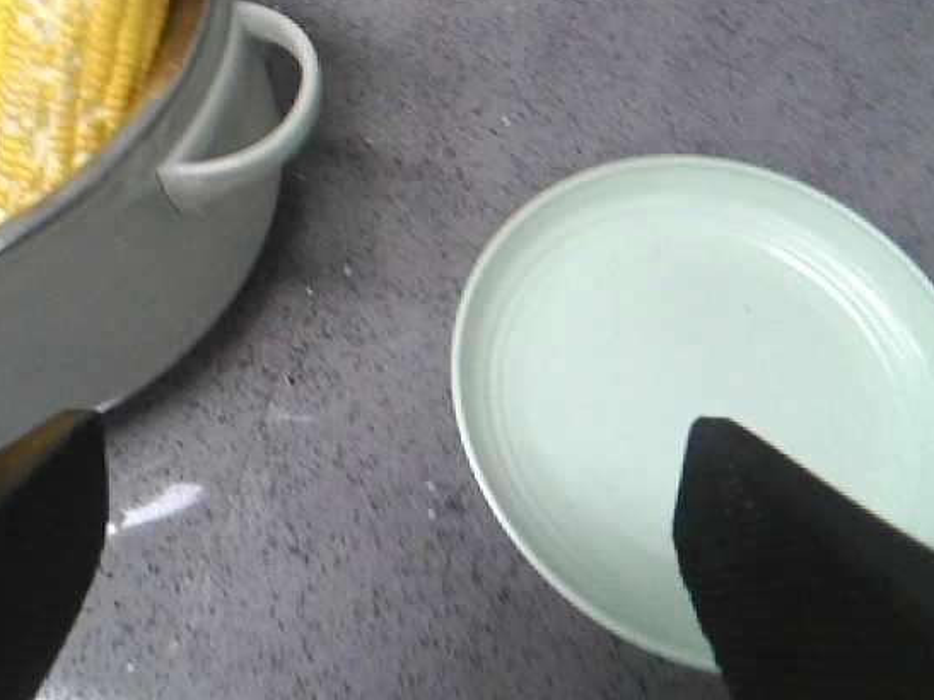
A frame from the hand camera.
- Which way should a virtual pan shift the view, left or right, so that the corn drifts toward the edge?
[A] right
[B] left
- A
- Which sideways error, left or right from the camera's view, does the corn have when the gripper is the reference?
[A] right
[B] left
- B
